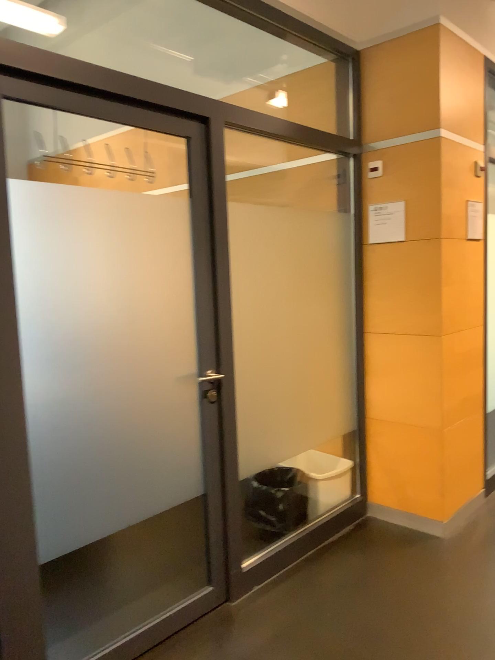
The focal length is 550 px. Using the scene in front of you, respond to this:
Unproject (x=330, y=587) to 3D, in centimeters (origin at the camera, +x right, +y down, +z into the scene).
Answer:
(37, 117, 248)

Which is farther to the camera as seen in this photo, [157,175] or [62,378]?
[157,175]

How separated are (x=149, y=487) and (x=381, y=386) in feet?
4.99

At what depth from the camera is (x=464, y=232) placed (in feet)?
9.73

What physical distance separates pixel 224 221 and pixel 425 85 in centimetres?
132

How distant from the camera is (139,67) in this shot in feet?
14.0

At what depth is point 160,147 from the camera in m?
4.32

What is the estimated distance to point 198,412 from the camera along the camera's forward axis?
7.56 ft

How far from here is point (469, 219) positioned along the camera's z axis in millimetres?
2986

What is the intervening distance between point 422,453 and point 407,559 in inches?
21.6

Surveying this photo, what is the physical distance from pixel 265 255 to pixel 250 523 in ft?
4.90

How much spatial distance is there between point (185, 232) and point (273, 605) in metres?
1.63

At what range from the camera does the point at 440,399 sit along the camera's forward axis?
2.91 metres

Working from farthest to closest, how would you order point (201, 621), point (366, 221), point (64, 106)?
point (366, 221)
point (201, 621)
point (64, 106)

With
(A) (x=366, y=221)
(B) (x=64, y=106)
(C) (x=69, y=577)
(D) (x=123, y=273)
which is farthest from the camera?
(A) (x=366, y=221)

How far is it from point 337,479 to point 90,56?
368 cm

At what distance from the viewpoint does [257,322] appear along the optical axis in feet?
8.30

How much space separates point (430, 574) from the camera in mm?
2559

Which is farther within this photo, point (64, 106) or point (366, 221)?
point (366, 221)

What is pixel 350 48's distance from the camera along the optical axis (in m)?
3.01

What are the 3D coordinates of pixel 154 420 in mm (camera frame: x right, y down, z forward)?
(-364, 358, 2133)

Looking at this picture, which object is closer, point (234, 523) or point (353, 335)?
point (234, 523)

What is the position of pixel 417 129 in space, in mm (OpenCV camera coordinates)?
(860, -1012, 2793)
